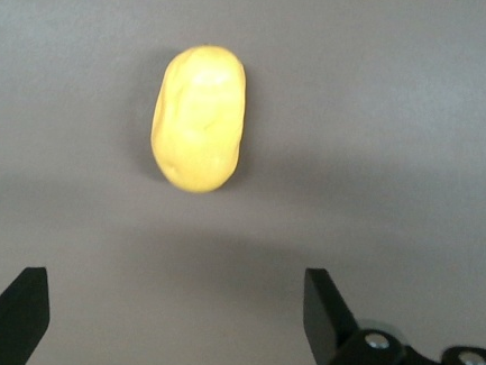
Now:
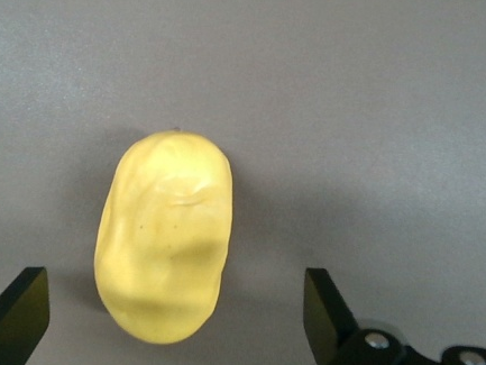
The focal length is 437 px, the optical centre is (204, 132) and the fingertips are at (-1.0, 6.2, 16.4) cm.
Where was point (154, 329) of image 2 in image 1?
[193, 178]
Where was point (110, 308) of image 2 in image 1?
[163, 166]
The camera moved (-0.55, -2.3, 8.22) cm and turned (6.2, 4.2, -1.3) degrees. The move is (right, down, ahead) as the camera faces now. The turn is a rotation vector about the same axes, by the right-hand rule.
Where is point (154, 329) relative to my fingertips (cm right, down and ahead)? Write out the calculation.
Same point in image 1: (193, 178)
Lens distortion: small
Corrected for the turn = (193, 178) rotated by (-6.2, -4.2, 1.3) degrees = (159, 226)
Disparity in y = 226 − 329 = -103 px
Pixels from centre = 226 − 132 = 94 px
Depth = (focal length × move down − pixels from centre × move ahead) ÷ disparity = (437 × (-2.3) − 94 × 8.22) ÷ (-103) = (-1005.1 − 772.68) ÷ (-103) = -1777.78 ÷ (-103) = 17.3 cm
Right of the camera = (x − centre x) × depth ÷ focal length = (154 − 204) × 17.3 ÷ 437 = -2.0 cm
Down from the camera = (y − centre y) × depth ÷ focal length = (329 − 132) × 17.3 ÷ 437 = 7.8 cm
From the fingertips = (right, down, depth) − fingertips = (-2.0, 7.8, 17.3) − (-1.0, 6.2, 16.4) = (-1.0, 1.6, 0.9) cm
If I closed now, would that point be between the fingertips? maybe
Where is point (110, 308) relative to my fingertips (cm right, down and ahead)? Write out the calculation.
Same point in image 1: (163, 166)
Lens distortion: small
Corrected for the turn = (163, 166) rotated by (-6.2, -4.2, 1.3) degrees = (128, 213)
Disparity in y = 213 − 308 = -95 px
Pixels from centre = 213 − 132 = 81 px
Depth = (focal length × move down − pixels from centre × move ahead) ÷ disparity = (437 × (-2.3) − 81 × 8.22) ÷ (-95) = (-1005.1 − 665.82) ÷ (-95) = -1670.92 ÷ (-95) = 17.6 cm
Right of the camera = (x − centre x) × depth ÷ focal length = (110 − 204) × 17.6 ÷ 437 = -3.8 cm
Down from the camera = (y − centre y) × depth ÷ focal length = (308 − 132) × 17.6 ÷ 437 = 7.1 cm
From the fingertips = (right, down, depth) − fingertips = (-3.8, 7.1, 17.6) − (-1.0, 6.2, 16.4) = (-2.8, 0.9, 1.2) cm
If I closed now, would that point be between the fingertips? maybe
